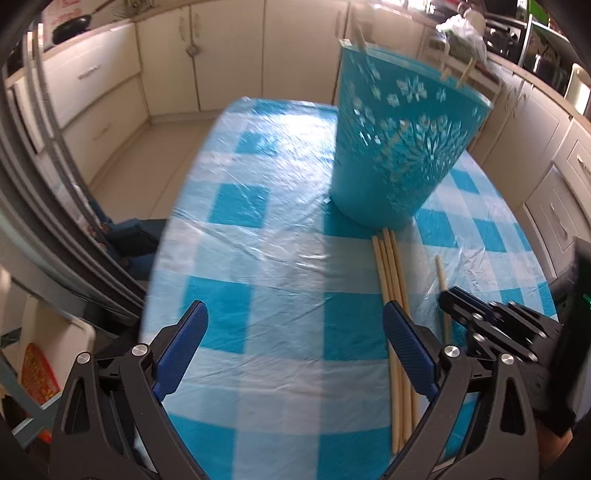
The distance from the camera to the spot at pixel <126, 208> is 76.1 cm.
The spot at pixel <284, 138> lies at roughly 29.7 cm from the camera.
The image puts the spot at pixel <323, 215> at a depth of 22.5 cm.
